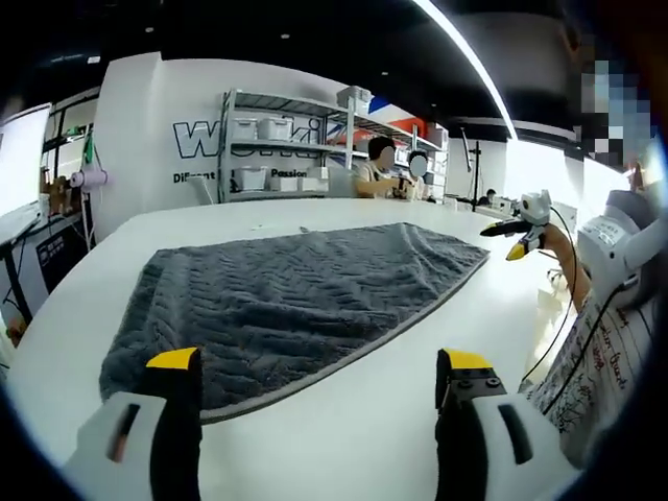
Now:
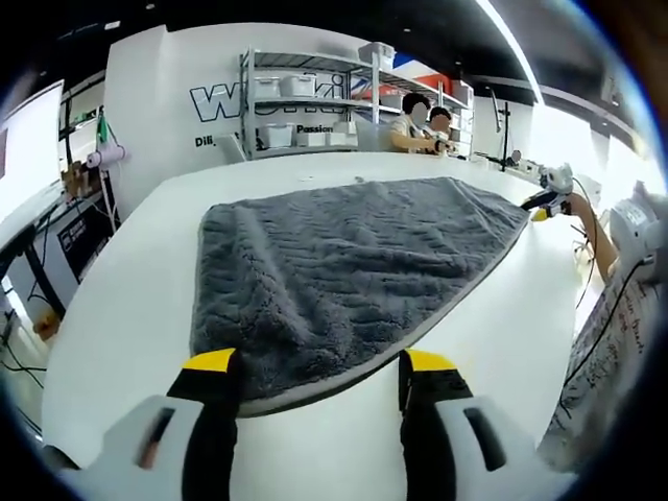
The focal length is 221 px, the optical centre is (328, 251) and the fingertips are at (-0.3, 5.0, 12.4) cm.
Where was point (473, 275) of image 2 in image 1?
[378, 333]
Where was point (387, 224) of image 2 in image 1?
[303, 278]
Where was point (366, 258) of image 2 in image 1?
[258, 314]
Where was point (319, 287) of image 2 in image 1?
[206, 336]
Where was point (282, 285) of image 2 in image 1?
[176, 330]
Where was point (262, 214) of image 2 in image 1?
[195, 262]
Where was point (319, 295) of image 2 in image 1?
[202, 344]
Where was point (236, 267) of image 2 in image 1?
[149, 310]
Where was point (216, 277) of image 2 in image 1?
[135, 316]
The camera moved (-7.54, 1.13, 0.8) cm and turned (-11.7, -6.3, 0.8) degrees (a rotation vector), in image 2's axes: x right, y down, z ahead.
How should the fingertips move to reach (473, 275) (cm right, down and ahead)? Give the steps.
In image 1: (378, 333)
Lens distortion: too large to triangulate
Estimated depth ~ 18.2 cm
Right of the camera ~ 14.2 cm
Down from the camera ~ 2.3 cm
Offset = (right, down, depth) - fingertips = (14.2, 2.3, 18.2) - (-0.3, 5.0, 12.4) = (14.5, -2.7, 5.8) cm
Between the fingers? no
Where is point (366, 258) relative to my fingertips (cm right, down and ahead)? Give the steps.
In image 1: (258, 314)
Lens distortion: small
Without the rotation = (258, 314) rotated by (11.7, 6.3, -0.8) degrees = (286, 267)
Parallax in x = 286 - 366 = -80 px
Pixels from centre = 286 - 328 = -42 px
Depth = (focal length * move right - pixels from centre * move ahead) / parallax = (221 * (-7.54) - (-42) * 0.8) / (-80) = (-1666.34 - (-33.6)) / (-80) = -1632.74 / (-80) = 20.4 cm
Right of the camera = (x - centre x) * depth / focal length = (366 - 328) * 20.4 / 221 = 3.5 cm
Down from the camera = (y - centre y) * depth / focal length = (258 - 251) * 20.4 / 221 = 0.6 cm
Offset = (right, down, depth) - fingertips = (3.5, 0.6, 20.4) - (-0.3, 5.0, 12.4) = (3.8, -4.4, 8.0) cm
Between the fingers? no
